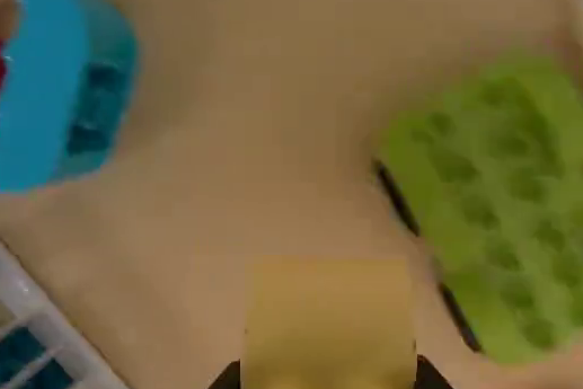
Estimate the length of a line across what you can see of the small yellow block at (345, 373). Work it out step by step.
Physical size ≈ 3.3 cm
Edge pixels: (240, 373), (415, 373)
Size in the image = 415 - 240 = 175 px
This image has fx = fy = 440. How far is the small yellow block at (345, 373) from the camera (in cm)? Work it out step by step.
Distance = focal length × physical size / size in the image = 440 × 3.3 / 175 = 8.3 cm
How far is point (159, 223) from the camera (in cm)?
16.2
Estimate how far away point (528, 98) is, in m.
0.128
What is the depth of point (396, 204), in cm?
14.6
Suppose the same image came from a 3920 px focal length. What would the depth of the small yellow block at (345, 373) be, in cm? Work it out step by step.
Distance = focal length × physical size / size in the image = 3920 × 3.3 / 175 = 73.9 cm
